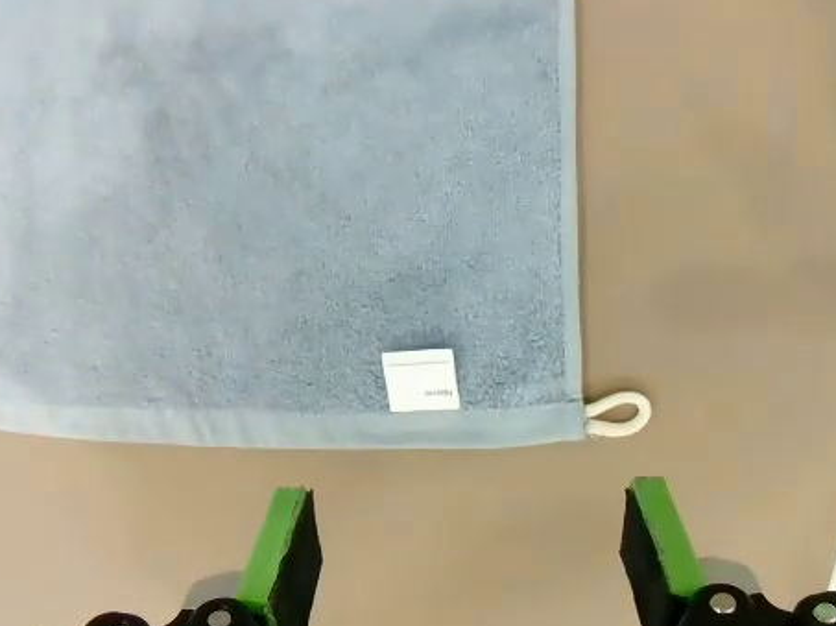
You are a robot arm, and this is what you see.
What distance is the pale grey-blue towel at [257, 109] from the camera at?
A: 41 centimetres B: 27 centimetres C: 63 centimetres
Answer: B
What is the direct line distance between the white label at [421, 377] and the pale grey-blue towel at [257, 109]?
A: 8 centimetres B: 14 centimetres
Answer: B
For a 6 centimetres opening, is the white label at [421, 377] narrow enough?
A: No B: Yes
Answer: B
